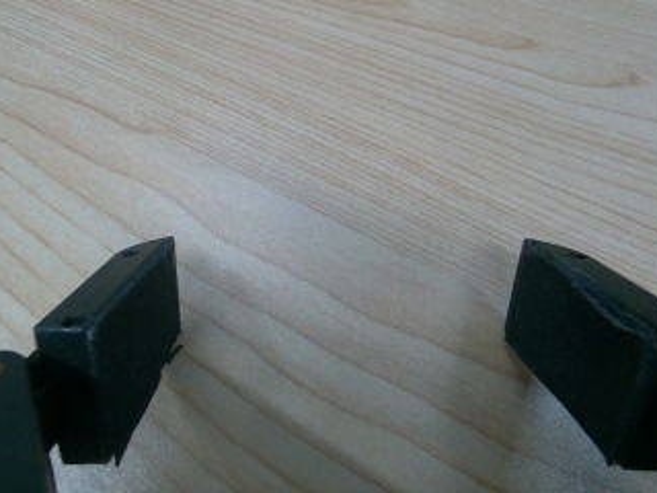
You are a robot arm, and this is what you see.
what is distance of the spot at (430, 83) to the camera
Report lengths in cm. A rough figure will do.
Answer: Its depth is about 14 cm.
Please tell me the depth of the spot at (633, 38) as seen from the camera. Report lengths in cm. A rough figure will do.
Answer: Maybe 16 cm.
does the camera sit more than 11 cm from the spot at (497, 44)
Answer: yes
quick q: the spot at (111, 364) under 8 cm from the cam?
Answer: yes
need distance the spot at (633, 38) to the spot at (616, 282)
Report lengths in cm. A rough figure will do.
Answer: Looks like 13 cm.
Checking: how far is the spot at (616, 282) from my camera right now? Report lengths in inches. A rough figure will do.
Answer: It's about 3 in away.
